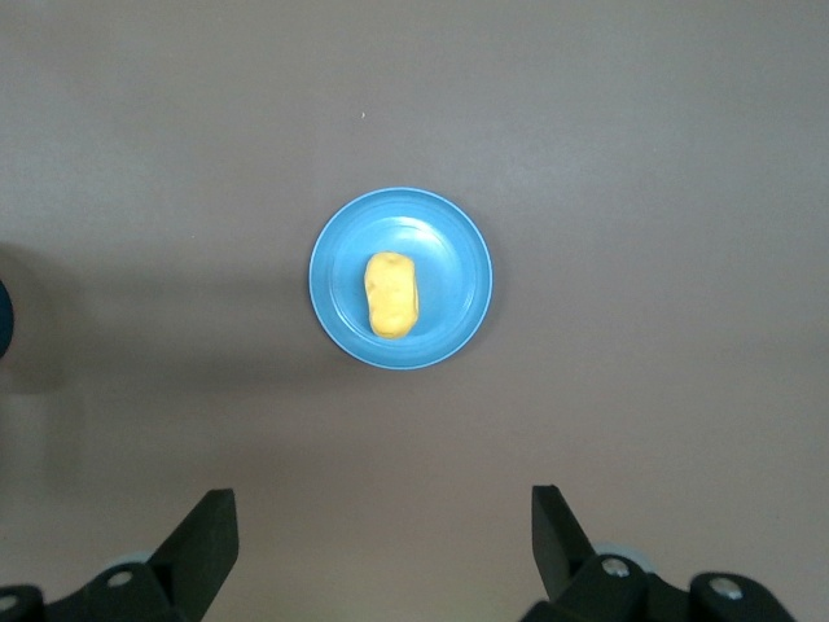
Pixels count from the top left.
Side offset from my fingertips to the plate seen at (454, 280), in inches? Right by 2.2in.
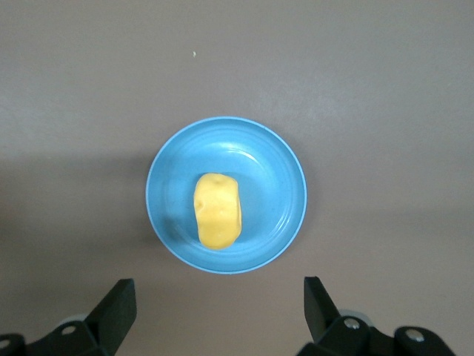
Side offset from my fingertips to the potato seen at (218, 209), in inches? Left by 0.4in.
